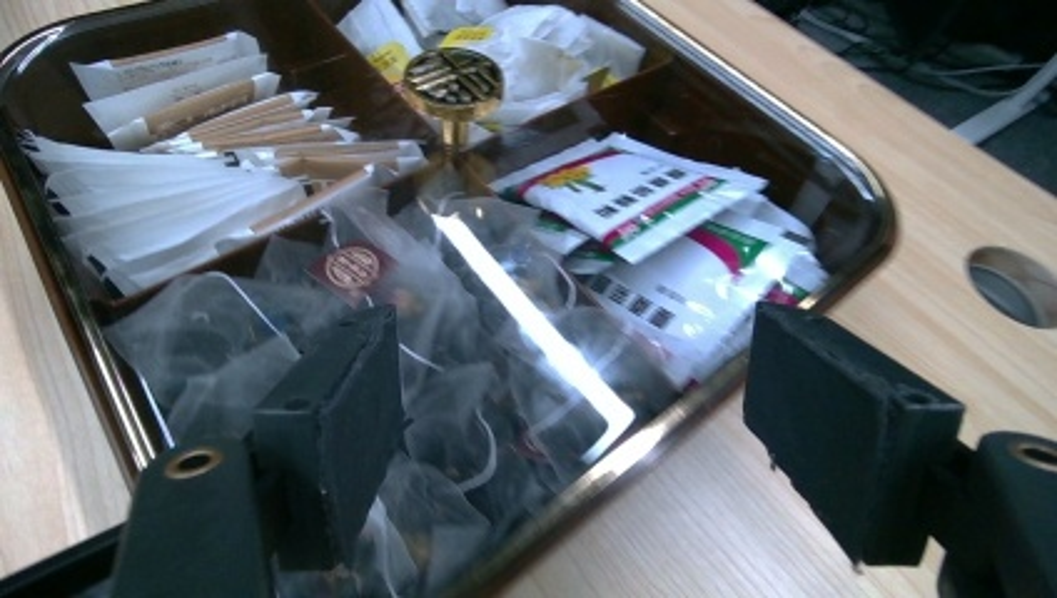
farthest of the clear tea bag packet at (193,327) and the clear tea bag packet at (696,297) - the clear tea bag packet at (696,297)
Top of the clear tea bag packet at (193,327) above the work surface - 55 mm
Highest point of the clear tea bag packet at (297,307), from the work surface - 55 mm
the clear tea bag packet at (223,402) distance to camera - 140 mm
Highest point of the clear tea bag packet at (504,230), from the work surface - 57 mm
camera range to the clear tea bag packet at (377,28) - 252 mm
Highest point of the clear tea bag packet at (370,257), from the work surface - 59 mm
